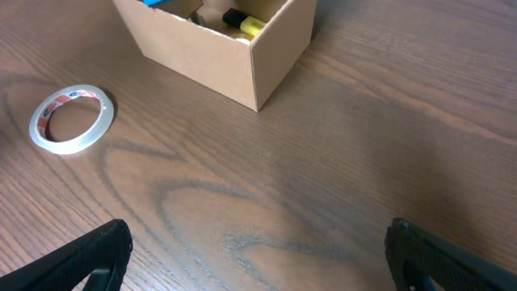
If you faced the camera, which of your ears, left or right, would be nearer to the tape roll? right
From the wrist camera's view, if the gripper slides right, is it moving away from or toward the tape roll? away from
